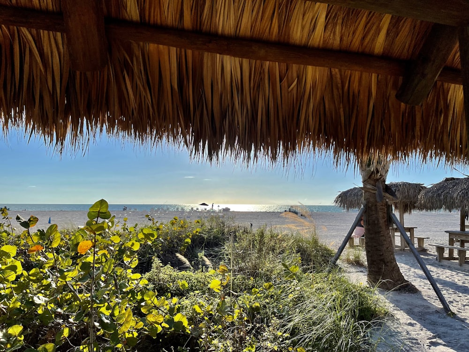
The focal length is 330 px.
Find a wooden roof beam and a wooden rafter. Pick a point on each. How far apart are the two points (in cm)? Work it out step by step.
Wooden roof beam: at (263, 50), depth ~ 213.3 cm
Wooden rafter: at (427, 65), depth ~ 216.7 cm
Difference across the image ~ 107.3 cm
Depth difference = 216.7 - 213.3 = 3.4 cm
Distance = sqrt(difference across the image**2 + depth difference**2) = sqrt(107.3**2 + 3.4**2) = 107.4 cm
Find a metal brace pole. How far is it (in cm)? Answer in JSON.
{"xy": [421, 265], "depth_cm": 499.7}
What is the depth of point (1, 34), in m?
2.125
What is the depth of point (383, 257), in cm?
548.4
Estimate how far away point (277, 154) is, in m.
2.449
